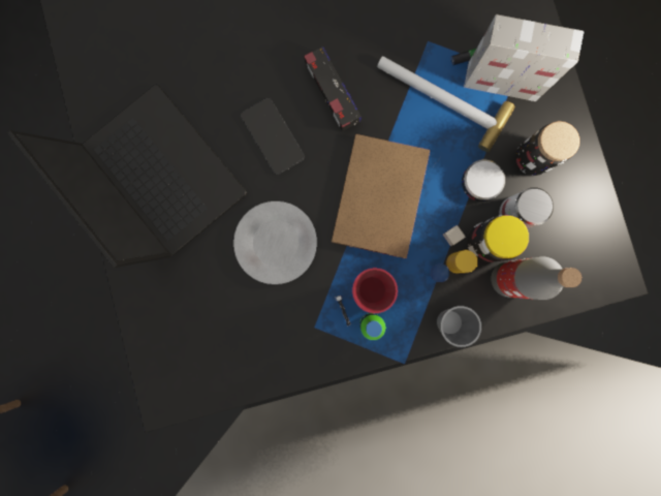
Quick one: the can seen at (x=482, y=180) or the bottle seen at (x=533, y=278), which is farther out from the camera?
can
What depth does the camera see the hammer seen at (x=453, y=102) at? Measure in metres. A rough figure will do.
1.09
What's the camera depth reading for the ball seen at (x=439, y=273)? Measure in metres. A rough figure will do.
1.05
